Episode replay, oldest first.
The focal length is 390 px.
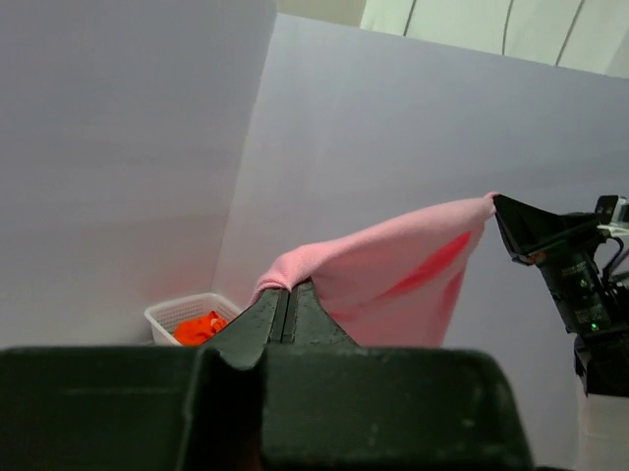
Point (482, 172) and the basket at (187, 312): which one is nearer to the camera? Point (482, 172)
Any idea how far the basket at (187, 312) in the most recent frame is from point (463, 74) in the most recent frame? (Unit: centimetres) 95.7 cm
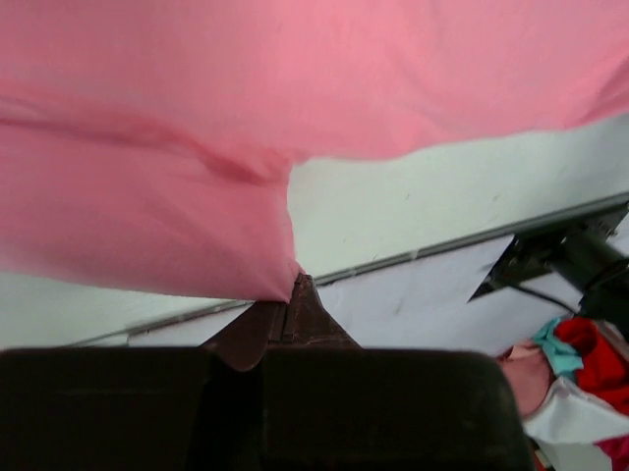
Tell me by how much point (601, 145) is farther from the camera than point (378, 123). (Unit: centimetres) 12.8 cm
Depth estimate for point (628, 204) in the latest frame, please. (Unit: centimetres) 47.1 cm
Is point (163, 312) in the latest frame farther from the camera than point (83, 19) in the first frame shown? Nope
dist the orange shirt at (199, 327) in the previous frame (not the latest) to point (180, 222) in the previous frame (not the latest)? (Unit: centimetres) 30.1 cm
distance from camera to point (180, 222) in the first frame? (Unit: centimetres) 103.1 cm
